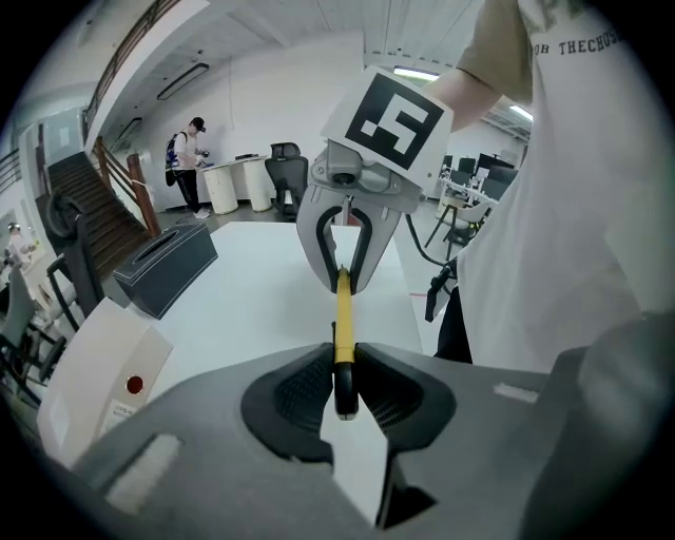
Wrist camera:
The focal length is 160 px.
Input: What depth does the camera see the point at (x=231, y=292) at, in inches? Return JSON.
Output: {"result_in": 10.2}
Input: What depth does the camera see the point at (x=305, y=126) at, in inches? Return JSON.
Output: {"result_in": 67.8}
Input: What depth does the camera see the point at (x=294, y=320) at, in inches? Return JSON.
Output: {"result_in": 8.9}
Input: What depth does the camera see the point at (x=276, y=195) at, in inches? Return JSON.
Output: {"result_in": 69.4}
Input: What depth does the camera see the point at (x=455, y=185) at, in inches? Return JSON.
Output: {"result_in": 91.1}
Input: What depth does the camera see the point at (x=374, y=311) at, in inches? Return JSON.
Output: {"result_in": 9.4}
